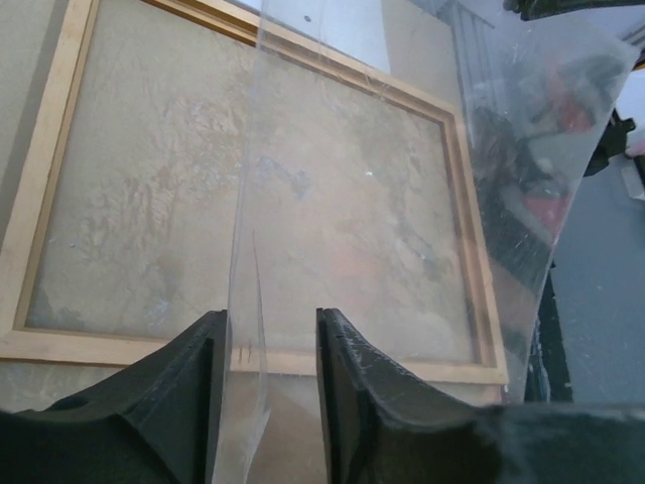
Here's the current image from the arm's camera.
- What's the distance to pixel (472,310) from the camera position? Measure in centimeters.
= 47.8
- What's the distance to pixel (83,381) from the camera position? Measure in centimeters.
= 25.9
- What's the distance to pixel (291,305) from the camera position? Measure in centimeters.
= 35.9
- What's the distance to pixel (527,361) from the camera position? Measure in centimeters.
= 48.8
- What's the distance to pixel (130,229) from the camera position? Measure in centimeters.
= 30.6
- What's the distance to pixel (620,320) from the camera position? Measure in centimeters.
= 63.5
